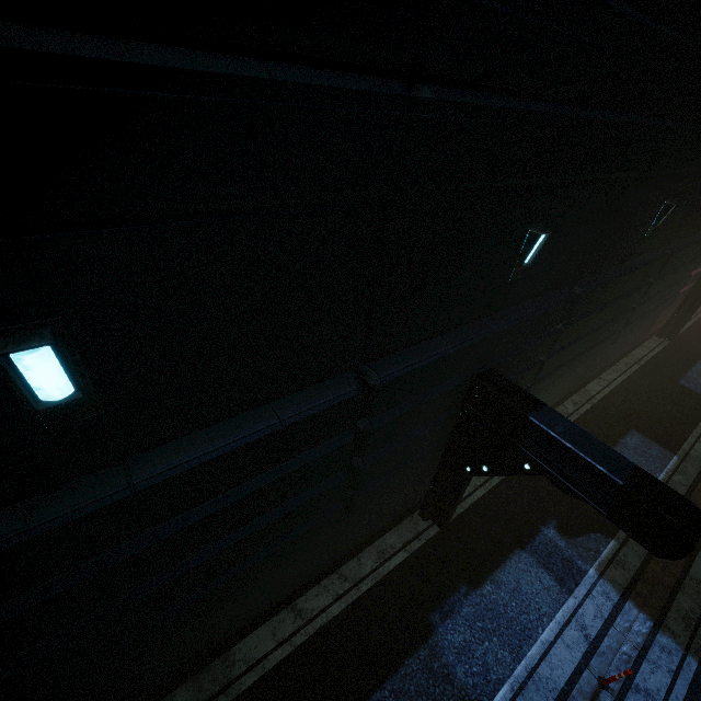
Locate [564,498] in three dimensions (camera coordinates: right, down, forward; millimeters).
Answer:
(6300, 4367, 10312)

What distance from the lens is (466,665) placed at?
278 inches

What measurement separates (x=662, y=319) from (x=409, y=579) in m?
19.5

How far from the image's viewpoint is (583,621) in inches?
309

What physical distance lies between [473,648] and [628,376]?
13809mm

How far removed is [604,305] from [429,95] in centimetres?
925

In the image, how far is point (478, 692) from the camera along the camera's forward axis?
6738 mm

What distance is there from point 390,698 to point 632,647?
540 cm

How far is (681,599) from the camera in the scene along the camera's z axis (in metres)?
8.43

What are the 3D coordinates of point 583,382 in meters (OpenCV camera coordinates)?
(9.89, 1.37, 14.90)

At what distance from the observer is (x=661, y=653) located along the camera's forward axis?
7.52 meters

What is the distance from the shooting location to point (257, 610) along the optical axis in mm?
7105

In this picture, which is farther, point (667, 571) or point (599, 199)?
point (667, 571)

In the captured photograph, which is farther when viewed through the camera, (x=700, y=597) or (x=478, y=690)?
(x=700, y=597)

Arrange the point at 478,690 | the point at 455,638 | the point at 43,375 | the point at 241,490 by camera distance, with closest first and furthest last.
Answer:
the point at 43,375 < the point at 241,490 < the point at 478,690 < the point at 455,638

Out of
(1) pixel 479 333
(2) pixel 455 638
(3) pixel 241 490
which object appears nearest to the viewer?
(3) pixel 241 490

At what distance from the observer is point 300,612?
7.49 meters

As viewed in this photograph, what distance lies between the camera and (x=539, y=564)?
8.75 m

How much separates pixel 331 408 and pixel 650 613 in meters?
9.66

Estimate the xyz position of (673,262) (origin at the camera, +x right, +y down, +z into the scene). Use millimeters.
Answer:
(10684, -2920, 11609)

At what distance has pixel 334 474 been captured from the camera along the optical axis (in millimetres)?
5438

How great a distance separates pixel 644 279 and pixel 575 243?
601cm

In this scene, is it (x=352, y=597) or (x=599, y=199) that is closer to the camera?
(x=599, y=199)
